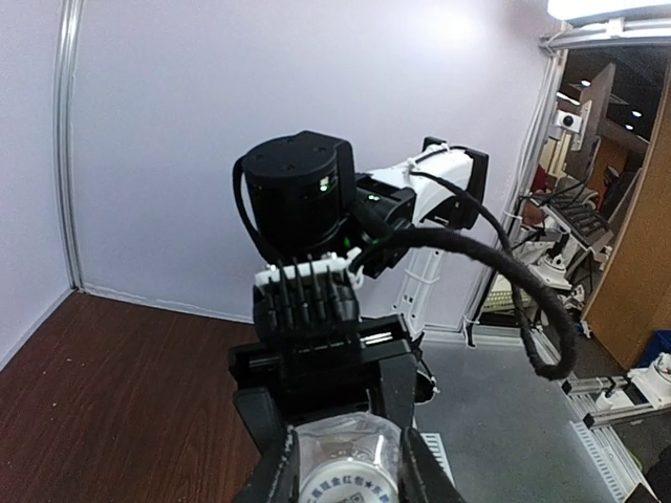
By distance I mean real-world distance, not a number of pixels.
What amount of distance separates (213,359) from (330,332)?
0.582 meters

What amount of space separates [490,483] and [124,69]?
1.020m

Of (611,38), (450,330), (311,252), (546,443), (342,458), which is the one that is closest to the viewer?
(342,458)

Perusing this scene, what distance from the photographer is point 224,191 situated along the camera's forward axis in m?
0.676

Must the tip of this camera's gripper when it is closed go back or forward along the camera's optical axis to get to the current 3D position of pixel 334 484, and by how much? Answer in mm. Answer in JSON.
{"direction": "back", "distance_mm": 20}

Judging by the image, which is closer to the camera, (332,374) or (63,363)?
(332,374)

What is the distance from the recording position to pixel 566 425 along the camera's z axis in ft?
1.950

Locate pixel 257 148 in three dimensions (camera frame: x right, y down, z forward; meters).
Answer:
(-0.055, -0.072, 0.210)

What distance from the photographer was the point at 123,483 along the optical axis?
356 millimetres

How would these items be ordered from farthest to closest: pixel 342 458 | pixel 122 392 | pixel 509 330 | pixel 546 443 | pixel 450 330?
1. pixel 509 330
2. pixel 450 330
3. pixel 546 443
4. pixel 122 392
5. pixel 342 458

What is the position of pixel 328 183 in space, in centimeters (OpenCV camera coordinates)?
(-0.9, -4.4, 19.6)

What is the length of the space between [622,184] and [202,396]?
3361mm

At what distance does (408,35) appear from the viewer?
560mm

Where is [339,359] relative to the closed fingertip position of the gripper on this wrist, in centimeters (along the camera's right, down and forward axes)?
(-0.4, -0.4, 7.9)

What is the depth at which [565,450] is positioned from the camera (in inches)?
21.05

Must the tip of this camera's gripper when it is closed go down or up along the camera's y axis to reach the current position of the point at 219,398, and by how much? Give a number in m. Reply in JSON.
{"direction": "down", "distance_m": 0.180}

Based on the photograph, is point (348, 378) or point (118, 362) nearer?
point (348, 378)

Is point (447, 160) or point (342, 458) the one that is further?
point (447, 160)

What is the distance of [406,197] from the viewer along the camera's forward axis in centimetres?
29.3

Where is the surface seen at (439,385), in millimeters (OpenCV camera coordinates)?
(194, 251, 675)

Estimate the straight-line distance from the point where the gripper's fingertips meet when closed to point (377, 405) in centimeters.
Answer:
7.5

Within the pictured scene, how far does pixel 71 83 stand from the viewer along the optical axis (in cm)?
53.4

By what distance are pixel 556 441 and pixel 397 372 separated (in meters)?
0.628

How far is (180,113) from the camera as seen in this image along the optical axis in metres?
0.600

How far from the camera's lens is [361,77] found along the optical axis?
23.39 inches

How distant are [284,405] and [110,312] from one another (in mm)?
691

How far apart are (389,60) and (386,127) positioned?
0.432ft
